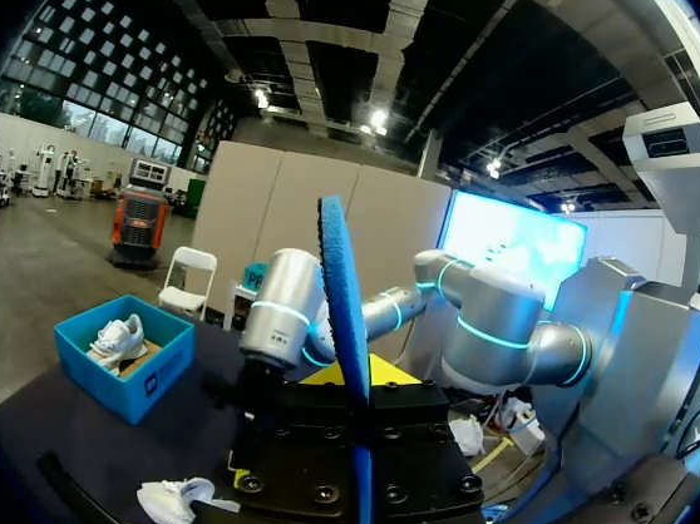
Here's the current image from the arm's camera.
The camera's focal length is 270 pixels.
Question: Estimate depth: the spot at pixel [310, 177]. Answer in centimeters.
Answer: 228.2 cm.

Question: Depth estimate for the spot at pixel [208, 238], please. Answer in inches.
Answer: Estimated at 95.2 in.

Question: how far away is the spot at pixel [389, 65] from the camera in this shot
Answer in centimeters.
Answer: I'd estimate 425.5 cm.

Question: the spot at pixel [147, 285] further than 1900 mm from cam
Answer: yes

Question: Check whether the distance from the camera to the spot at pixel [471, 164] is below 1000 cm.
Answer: yes

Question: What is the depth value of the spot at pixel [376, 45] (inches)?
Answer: Roughly 147.1 in.

